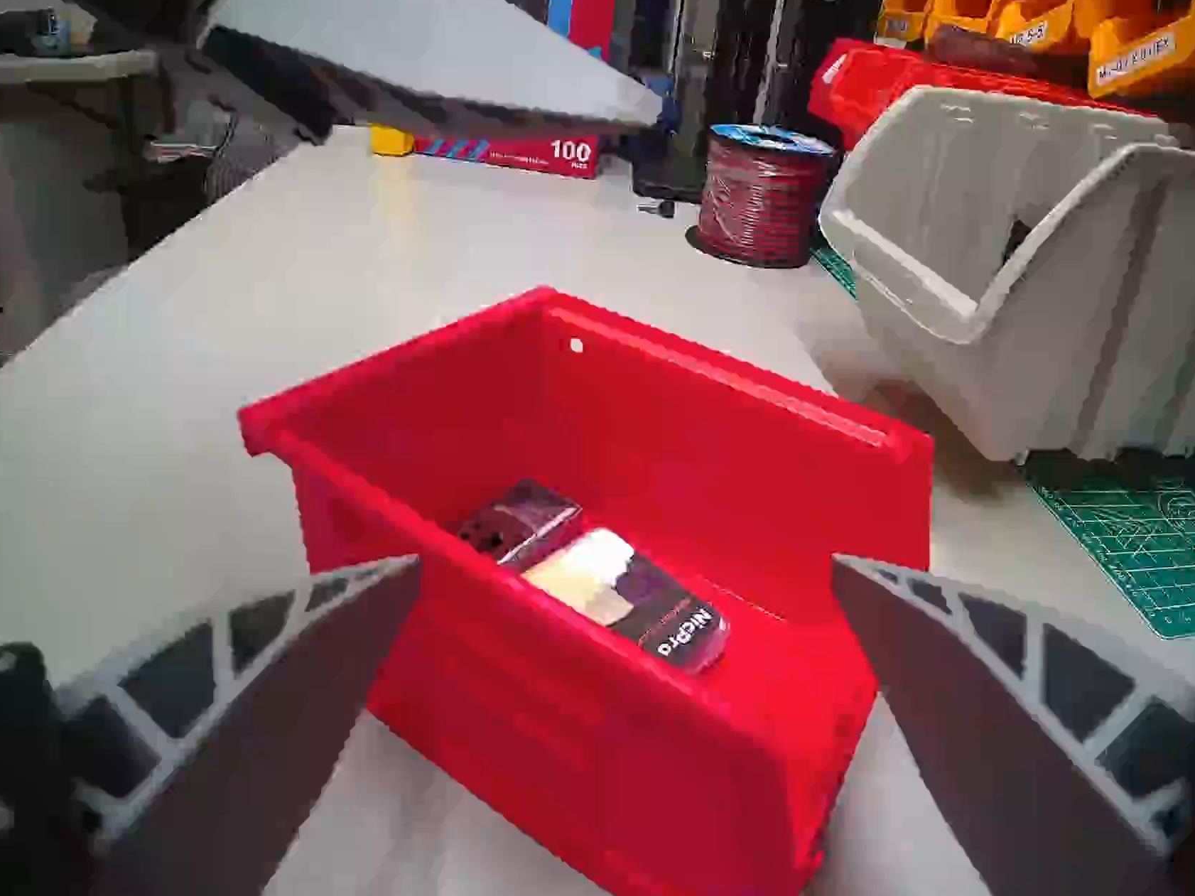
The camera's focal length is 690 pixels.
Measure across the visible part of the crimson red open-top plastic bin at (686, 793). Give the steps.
True size ≈ 12.7 cm
Edge pixels: (472, 791), (648, 327)
Size in pixels = sqrt((648 - 472)^2 + (791 - 327)^2) = 496 px
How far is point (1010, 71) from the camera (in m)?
0.419
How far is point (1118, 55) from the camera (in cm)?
35.3
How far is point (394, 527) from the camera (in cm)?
12.4
